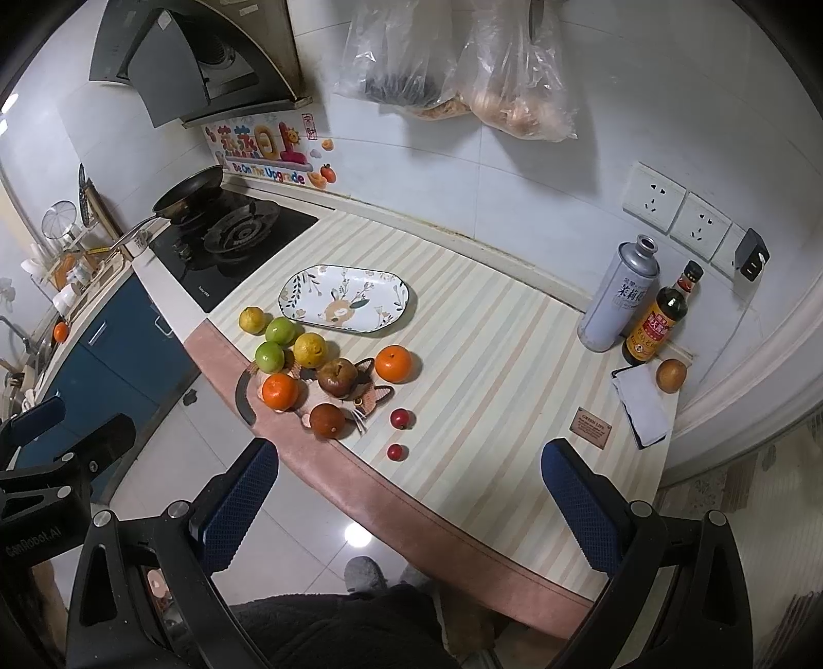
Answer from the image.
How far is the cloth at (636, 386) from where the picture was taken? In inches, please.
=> Roughly 18.9 in.
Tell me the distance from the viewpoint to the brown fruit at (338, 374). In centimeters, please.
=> Estimated at 49.4 cm.
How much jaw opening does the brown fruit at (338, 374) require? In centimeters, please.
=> 6.1 cm
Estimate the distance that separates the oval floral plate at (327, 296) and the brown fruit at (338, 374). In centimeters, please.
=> Close to 22.6 cm.
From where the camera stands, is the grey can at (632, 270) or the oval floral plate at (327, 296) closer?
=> The grey can, it seems.
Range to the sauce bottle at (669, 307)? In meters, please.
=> Roughly 0.391 m.
